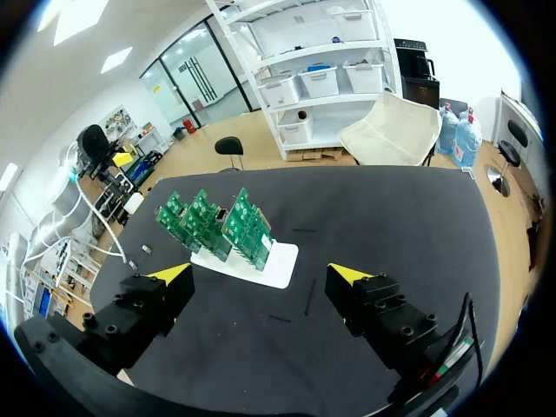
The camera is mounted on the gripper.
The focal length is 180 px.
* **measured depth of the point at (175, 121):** 4.14 m
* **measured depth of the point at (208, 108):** 3.57 m
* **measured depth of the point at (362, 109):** 1.47 m
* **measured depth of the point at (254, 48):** 1.40 m
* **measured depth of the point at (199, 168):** 2.48 m
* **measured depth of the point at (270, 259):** 0.30 m
